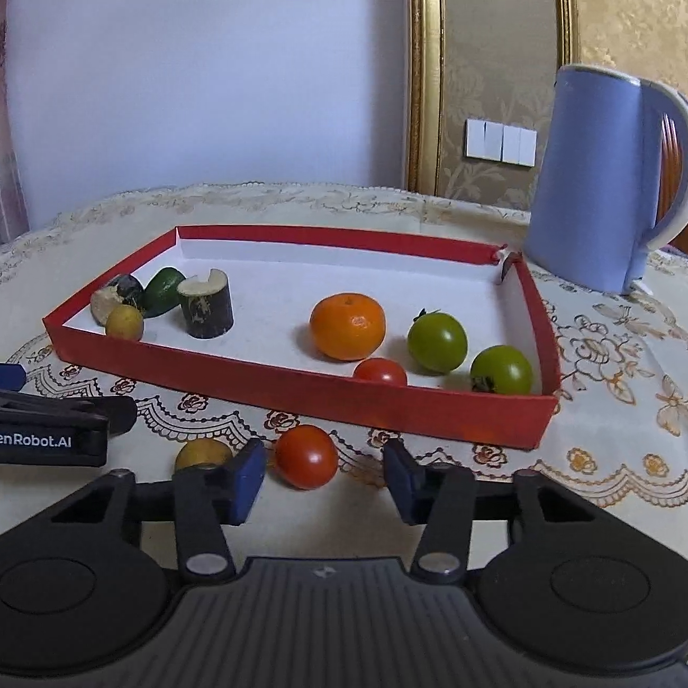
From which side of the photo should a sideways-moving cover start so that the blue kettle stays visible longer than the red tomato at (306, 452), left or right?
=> left
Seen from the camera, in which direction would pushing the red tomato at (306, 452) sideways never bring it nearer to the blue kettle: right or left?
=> left
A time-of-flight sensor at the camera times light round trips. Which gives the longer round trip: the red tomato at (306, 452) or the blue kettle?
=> the blue kettle
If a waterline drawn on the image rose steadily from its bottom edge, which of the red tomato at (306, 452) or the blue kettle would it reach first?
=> the red tomato
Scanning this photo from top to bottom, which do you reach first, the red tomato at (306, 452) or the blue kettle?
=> the blue kettle
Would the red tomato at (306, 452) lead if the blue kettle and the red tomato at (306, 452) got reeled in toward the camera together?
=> yes
